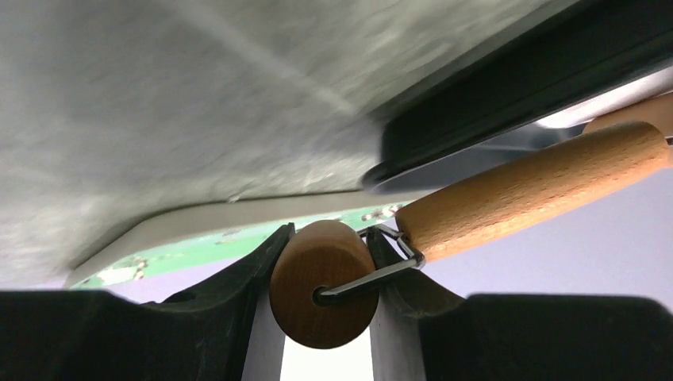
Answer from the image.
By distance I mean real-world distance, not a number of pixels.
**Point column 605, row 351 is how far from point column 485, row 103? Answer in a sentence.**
The distance separating point column 485, row 103 and point column 605, row 351 is roughly 0.087 m.

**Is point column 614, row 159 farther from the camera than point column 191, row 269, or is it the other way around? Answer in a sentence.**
Measured from the camera, the farther of point column 614, row 159 and point column 191, row 269 is point column 191, row 269.

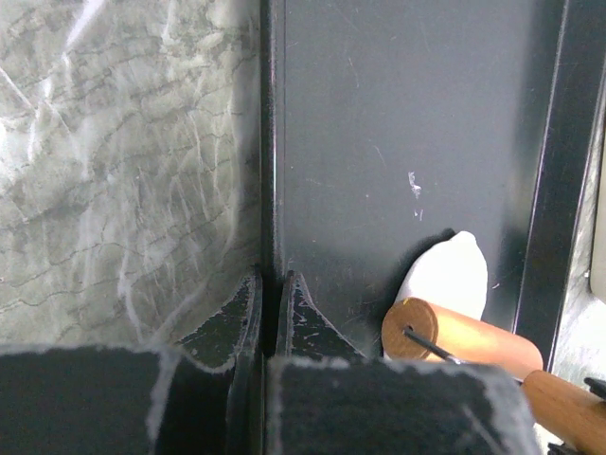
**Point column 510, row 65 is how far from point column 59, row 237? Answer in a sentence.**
The distance separating point column 59, row 237 and point column 510, row 65 is roughly 0.238 m.

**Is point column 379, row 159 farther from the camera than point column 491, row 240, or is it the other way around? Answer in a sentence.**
Measured from the camera, the farther of point column 379, row 159 and point column 491, row 240 is point column 491, row 240.

